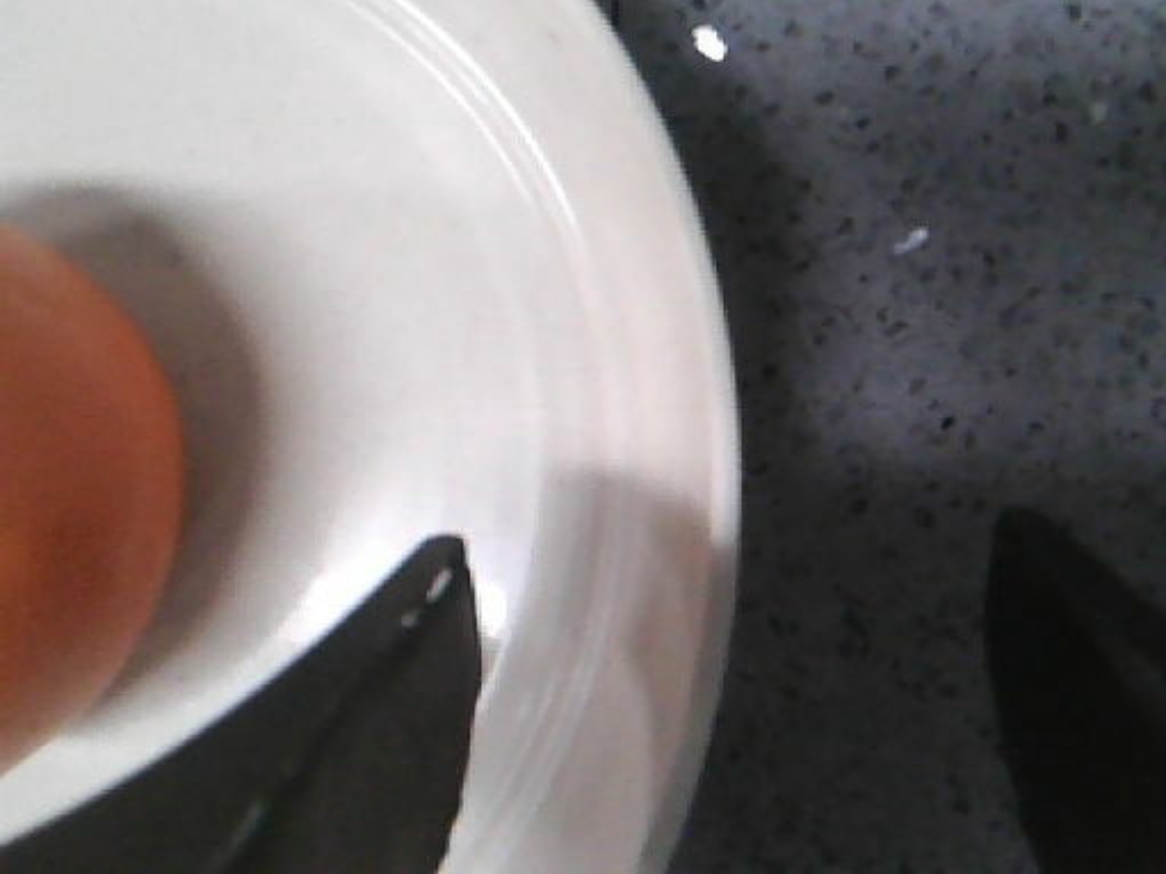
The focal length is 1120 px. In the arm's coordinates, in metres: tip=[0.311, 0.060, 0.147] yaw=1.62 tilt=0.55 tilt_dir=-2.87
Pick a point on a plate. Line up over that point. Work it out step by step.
Plate: pixel (322, 108)
Spot straight below the gripper: (786, 583)
Gap right in the picture ≈ -0.064 m
Gap up in the picture ≈ 0.067 m
Picture right, in the arm's axes = (cos(yaw), sin(yaw)) = (cos(1.62), sin(1.62)) = (-0.049, 0.999)
Picture up, in the arm's axes = (-sin(yaw), cos(yaw)) = (-0.999, -0.049)
Move = gap right × picture right + gap up × picture up = -0.064 × (-0.049, 0.999) + 0.067 × (-0.999, -0.049) = (-0.064, -0.067) m
New position = tip + move = (0.311, 0.060) + (-0.064, -0.067) = (0.247, -0.007) m
Distance to move = √((-0.064)² + (-0.067)²) = 0.093 m
Lined up before the move (within 0.02 m)? 0.093 ≥ 0.02, so no
